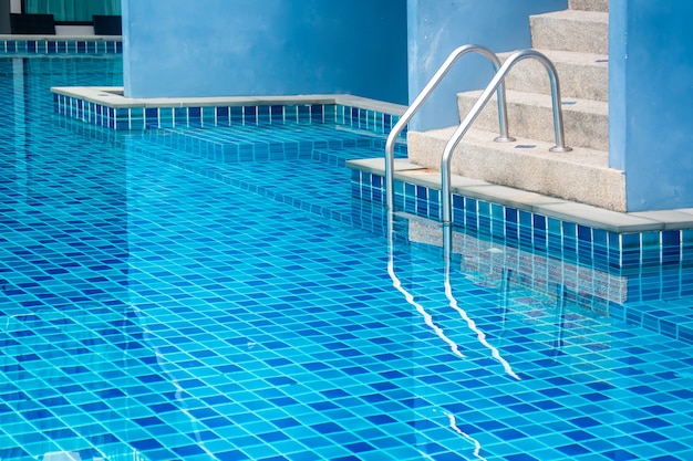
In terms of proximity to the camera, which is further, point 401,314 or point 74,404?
point 401,314

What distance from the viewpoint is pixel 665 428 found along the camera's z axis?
3816 millimetres

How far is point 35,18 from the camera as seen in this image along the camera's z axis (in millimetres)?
21734

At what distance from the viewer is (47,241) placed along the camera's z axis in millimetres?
6504

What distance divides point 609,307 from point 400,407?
1.49 metres

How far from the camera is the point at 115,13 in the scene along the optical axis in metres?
22.5

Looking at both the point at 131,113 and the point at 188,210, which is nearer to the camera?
the point at 188,210

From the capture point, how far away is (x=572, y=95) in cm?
749

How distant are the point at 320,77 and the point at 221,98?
1.08 meters

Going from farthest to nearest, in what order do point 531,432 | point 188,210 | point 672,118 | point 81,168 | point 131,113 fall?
1. point 131,113
2. point 81,168
3. point 188,210
4. point 672,118
5. point 531,432

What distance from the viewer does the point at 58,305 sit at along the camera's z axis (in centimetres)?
524

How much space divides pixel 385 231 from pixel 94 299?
1927mm

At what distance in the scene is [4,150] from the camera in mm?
9555

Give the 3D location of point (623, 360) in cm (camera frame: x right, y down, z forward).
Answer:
(96, 45, 451)

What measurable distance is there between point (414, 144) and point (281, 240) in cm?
160

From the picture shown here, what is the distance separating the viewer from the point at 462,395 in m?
4.15

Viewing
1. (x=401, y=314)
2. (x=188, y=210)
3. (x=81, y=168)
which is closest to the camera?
(x=401, y=314)

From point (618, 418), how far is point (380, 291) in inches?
69.9

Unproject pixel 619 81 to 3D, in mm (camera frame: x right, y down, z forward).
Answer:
(1295, -709, 6152)

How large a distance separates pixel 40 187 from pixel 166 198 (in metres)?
0.89

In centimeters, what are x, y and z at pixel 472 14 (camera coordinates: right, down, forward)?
(77, -131, 789)

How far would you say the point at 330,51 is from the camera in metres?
12.4

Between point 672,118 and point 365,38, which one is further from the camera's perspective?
point 365,38
